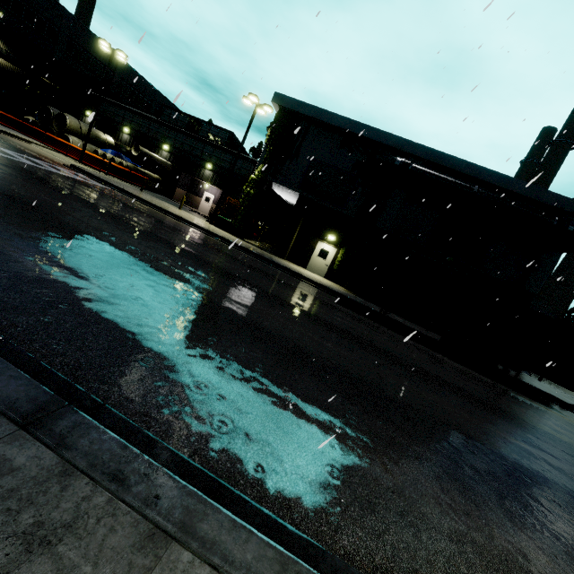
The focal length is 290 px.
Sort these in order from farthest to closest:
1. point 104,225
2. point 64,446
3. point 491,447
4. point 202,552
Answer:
point 104,225 → point 491,447 → point 64,446 → point 202,552

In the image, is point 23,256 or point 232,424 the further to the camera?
point 23,256

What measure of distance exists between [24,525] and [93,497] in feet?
1.03

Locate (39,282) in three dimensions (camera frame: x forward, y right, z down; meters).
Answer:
(4.25, -3.67, -0.06)

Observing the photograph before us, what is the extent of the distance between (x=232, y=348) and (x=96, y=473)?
123 inches

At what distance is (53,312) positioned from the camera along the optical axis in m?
3.72

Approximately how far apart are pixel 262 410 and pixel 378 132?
20511mm

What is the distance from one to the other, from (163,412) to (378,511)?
7.95ft

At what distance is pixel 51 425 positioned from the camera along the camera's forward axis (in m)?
2.00

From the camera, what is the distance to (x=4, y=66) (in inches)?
1240

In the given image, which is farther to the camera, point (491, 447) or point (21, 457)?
point (491, 447)

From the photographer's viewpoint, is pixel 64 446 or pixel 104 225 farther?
pixel 104 225

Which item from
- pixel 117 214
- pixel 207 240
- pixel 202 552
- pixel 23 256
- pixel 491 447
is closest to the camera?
pixel 202 552

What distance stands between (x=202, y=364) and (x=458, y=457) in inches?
175

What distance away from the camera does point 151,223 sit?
520 inches

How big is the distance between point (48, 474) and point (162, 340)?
2.55m

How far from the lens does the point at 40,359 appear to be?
9.52 ft

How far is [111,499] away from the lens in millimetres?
1755

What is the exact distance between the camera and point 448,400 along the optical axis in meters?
7.45

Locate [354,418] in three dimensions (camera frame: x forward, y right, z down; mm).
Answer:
(4496, 1061, 2058)

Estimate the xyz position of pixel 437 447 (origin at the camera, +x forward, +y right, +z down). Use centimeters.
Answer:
(475, 248, 266)

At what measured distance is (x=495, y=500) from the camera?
402cm

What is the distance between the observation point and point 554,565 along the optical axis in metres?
3.30
